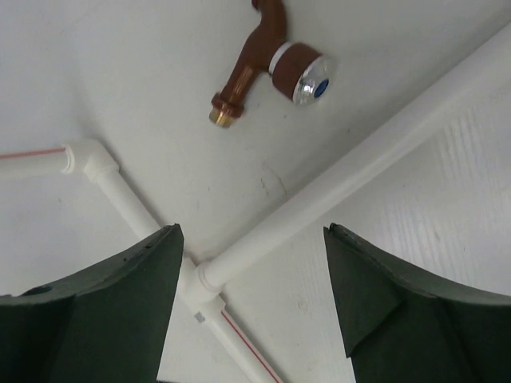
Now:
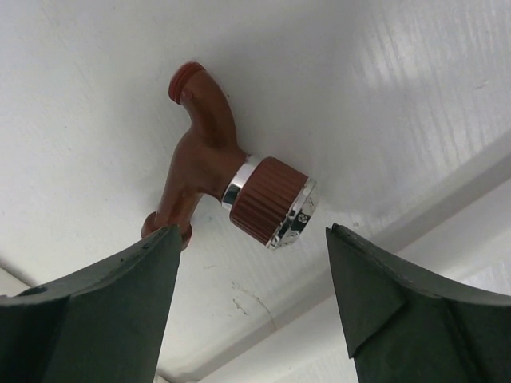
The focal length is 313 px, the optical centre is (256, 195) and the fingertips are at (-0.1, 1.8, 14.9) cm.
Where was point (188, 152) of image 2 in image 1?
[253, 40]
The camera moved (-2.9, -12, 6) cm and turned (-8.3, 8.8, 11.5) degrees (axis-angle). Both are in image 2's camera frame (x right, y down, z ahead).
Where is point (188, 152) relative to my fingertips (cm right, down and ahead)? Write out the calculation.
Same point in image 1: (253, 40)
Lens distortion: small
With the camera's turn undone = (253, 40) rotated by (8.3, -8.8, -11.5) degrees = (163, -16)
Disparity in y = -16 - 152 = -168 px
Pixels from centre = -16 - 195 = -211 px
Depth = (focal length * move down - pixels from centre * move ahead) / disparity = (313 * (-12) - (-211) * 6) / (-168) = (-3756 - (-1266)) / (-168) = -2490 / (-168) = 14.8 cm
Right of the camera = (x - centre x) * depth / focal length = (188 - 256) * 14.8 / 313 = -3.2 cm
Down from the camera = (y - centre y) * depth / focal length = (152 - 195) * 14.8 / 313 = -2.0 cm
Offset = (right, down, depth) - fingertips = (-3.2, -2.0, 14.8) - (-0.1, 1.8, 14.9) = (-3.1, -3.8, -0.1) cm
Between the fingers? no
